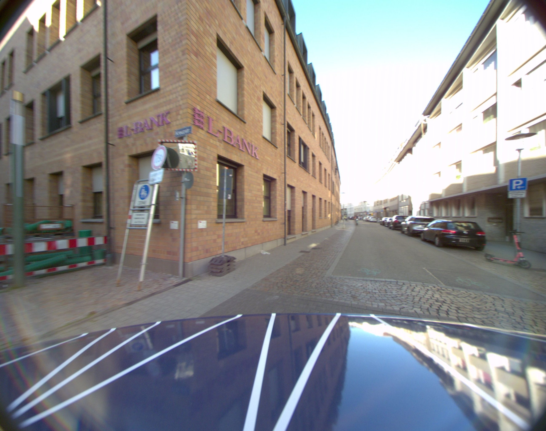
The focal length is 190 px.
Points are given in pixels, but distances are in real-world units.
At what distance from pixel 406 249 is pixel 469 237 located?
2828mm

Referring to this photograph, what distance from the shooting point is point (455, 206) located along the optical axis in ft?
51.8

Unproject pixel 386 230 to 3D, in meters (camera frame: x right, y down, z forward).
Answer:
(12.05, 1.35, 20.66)

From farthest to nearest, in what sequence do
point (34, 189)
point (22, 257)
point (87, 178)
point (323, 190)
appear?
point (323, 190) > point (34, 189) > point (87, 178) > point (22, 257)

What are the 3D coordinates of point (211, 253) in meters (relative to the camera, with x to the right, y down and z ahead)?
(-1.86, 1.06, 5.70)

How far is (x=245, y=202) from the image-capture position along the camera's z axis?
7.27 meters

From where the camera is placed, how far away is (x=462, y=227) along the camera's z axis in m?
9.23

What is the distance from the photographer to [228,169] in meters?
6.85

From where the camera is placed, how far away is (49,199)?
28.2 ft

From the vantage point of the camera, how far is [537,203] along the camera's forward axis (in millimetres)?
8665

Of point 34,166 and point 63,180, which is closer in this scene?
point 63,180

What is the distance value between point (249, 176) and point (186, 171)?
3169 millimetres

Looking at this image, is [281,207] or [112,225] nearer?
[112,225]

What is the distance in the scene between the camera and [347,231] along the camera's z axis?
64.4ft

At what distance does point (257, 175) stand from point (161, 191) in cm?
392

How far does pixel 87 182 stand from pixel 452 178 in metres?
23.8

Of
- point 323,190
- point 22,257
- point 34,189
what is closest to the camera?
point 22,257

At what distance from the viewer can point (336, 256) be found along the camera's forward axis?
317 inches

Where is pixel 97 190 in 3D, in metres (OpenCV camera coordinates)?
(-6.69, -1.03, 7.27)

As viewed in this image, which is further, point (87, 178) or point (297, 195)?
point (297, 195)

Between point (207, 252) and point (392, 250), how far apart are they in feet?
26.7

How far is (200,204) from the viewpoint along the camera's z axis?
209 inches

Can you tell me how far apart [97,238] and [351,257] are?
919 cm
